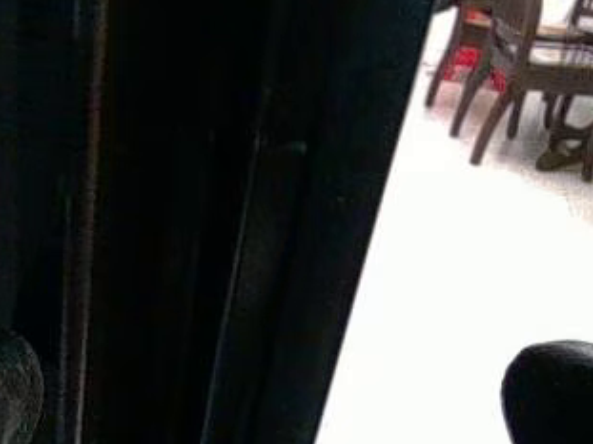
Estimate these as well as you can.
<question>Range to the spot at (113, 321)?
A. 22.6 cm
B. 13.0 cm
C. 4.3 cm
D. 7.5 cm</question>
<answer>B. 13.0 cm</answer>
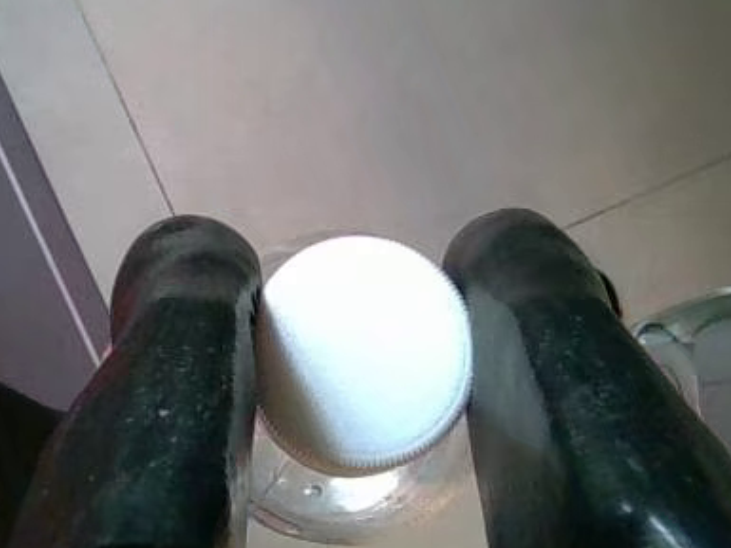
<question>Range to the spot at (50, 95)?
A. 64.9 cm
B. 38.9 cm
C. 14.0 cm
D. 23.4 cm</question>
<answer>A. 64.9 cm</answer>
